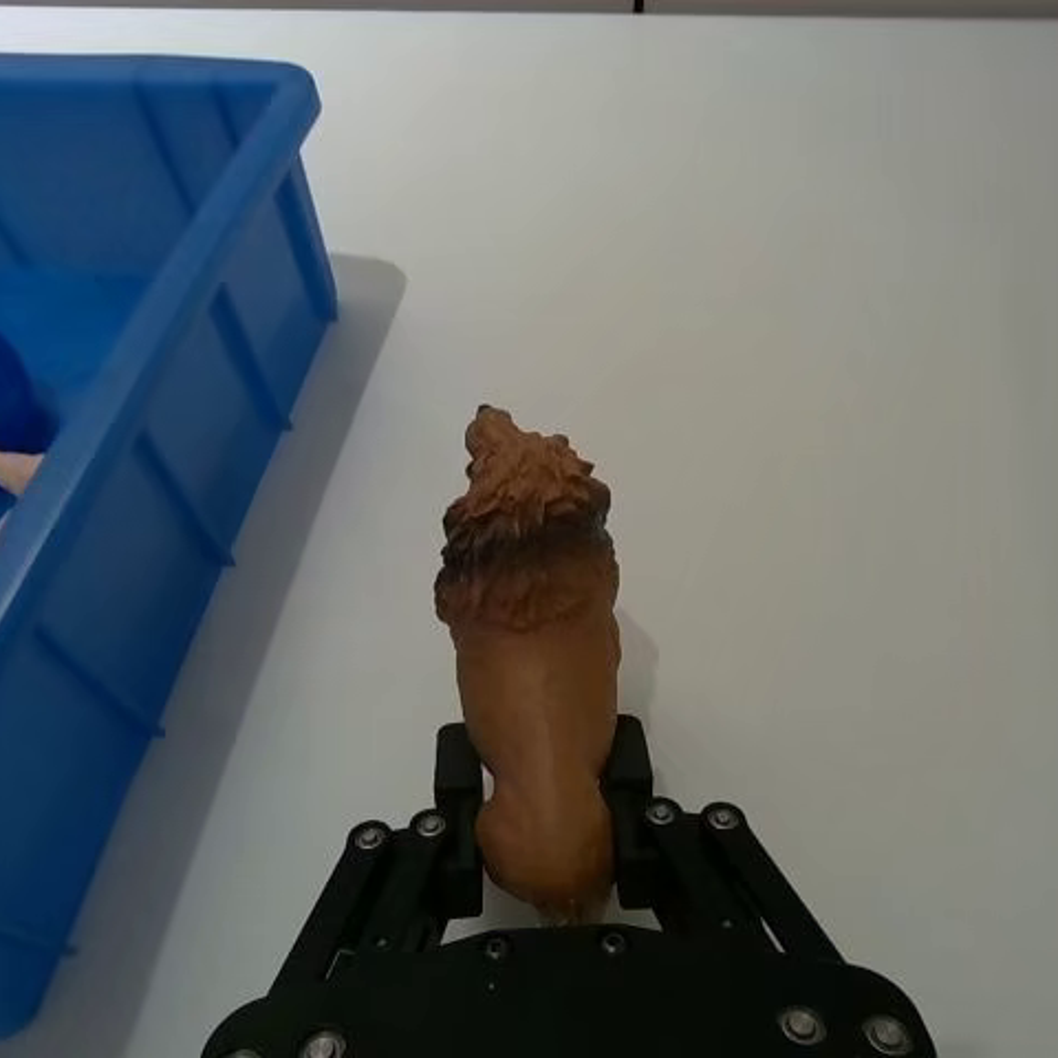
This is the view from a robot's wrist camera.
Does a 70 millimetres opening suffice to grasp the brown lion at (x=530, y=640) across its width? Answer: yes
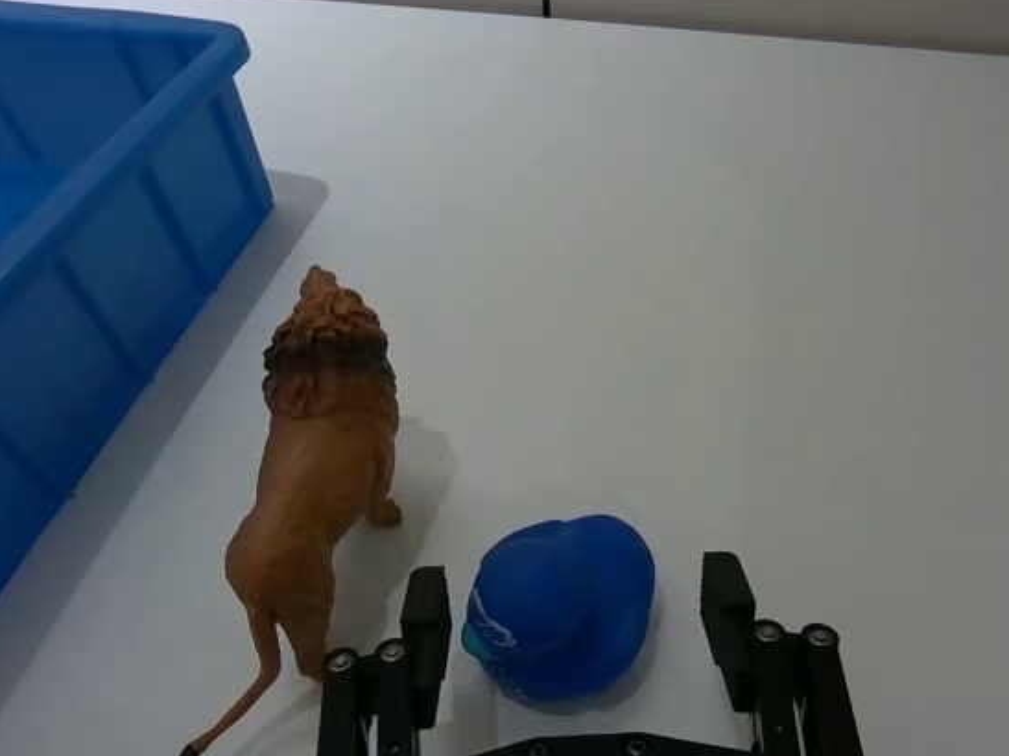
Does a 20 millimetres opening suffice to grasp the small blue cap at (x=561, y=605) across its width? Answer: no
